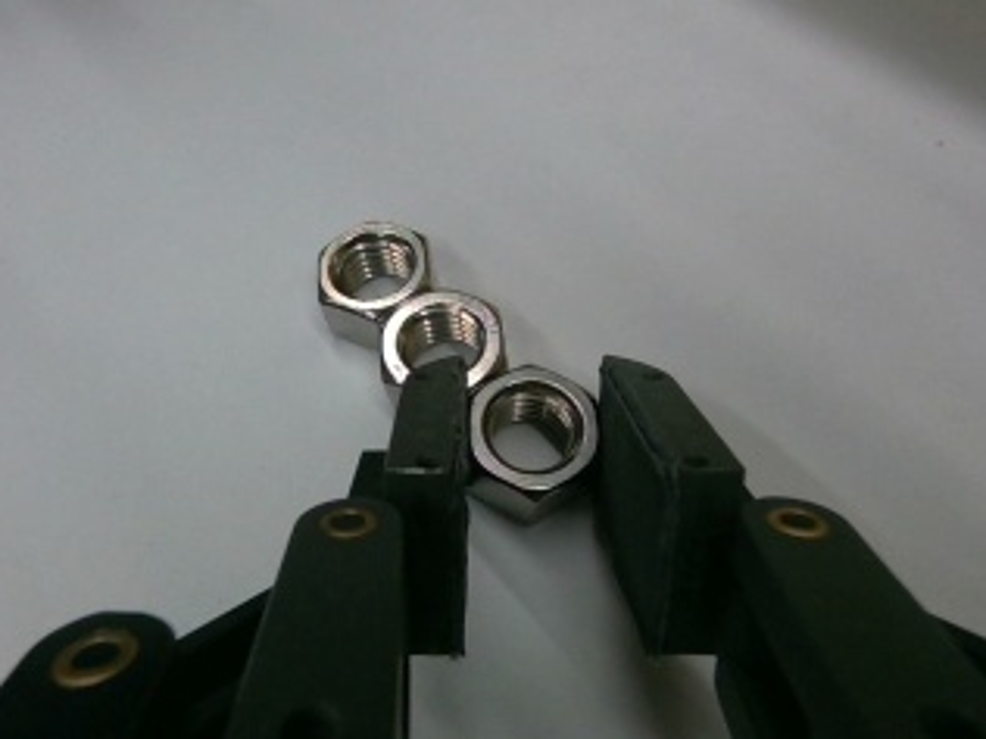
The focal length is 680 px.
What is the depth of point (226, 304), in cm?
13.3
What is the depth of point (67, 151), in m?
0.16
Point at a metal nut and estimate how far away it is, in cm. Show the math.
Position in the image: (447, 319)
Edge pixels: (382, 348), (499, 334)
Apparent size = √((499 - 382)² + (348 - 334)²) = 118 px
True size ≈ 1.7 cm
Depth = focal length · true size / apparent size = 680 · 1.7 / 118 = 9.8 cm
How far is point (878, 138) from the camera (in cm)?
13.9
